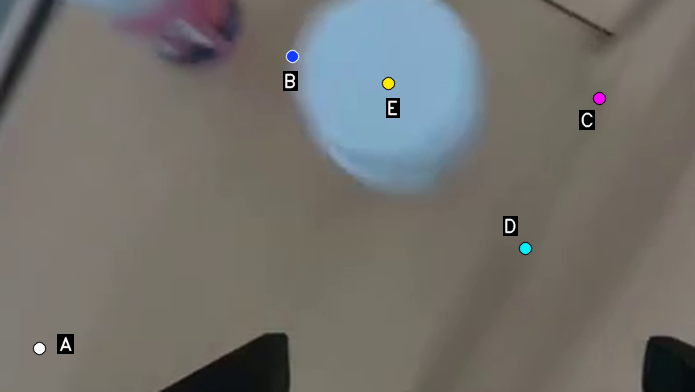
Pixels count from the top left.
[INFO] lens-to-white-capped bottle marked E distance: 15cm.
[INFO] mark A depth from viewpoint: 26cm.
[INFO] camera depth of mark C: 28cm.
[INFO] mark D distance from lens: 28cm.
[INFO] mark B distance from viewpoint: 25cm.
